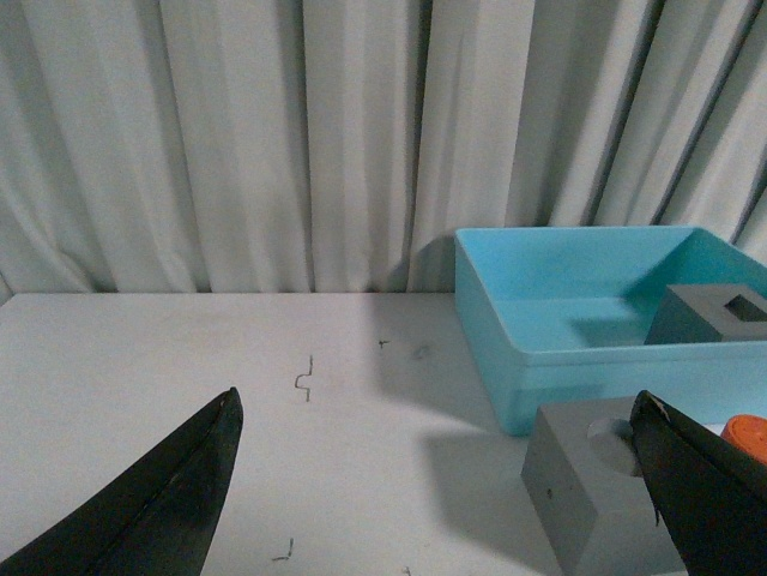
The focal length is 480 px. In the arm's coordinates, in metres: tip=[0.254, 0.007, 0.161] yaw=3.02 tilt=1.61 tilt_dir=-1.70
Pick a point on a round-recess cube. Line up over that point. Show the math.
Round-recess cube: at (599, 497)
Where the gripper would land: below the picture
Offset right in the picture ~ 0.126 m
Offset up in the picture ~ 0.110 m
Picture right, in the arm's axes = (cos(yaw), sin(yaw)) = (cos(3.02), sin(3.02)) = (-0.993, 0.121)
Picture up, in the arm's axes = (-sin(yaw), cos(yaw)) = (-0.121, -0.993)
Move = offset right * picture right + offset up * picture up = 0.126 * (-0.993, 0.121) + 0.110 * (-0.121, -0.993) = (-0.138, -0.094) m
Target = tip + move = (0.254, 0.007) + (-0.138, -0.094) = (0.116, -0.087) m
Length of the move = sqrt((-0.138)**2 + (-0.094)**2) = 0.167 m
Already lined up (within 0.02 m)? 0.167 >= 0.02, so no
